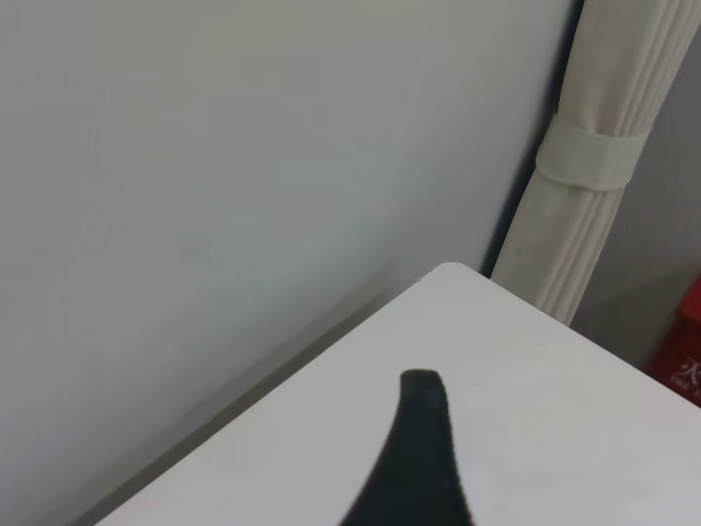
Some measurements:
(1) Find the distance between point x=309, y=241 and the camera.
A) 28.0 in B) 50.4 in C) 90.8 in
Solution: A)
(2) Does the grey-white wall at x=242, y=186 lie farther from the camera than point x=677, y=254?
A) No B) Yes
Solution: A)
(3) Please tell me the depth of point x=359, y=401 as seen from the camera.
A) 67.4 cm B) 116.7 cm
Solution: A)
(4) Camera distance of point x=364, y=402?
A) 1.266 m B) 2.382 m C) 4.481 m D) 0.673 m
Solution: D)
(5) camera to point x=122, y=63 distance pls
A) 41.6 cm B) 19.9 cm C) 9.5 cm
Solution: A)
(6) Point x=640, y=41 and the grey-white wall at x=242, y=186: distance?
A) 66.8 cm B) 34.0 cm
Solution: A)
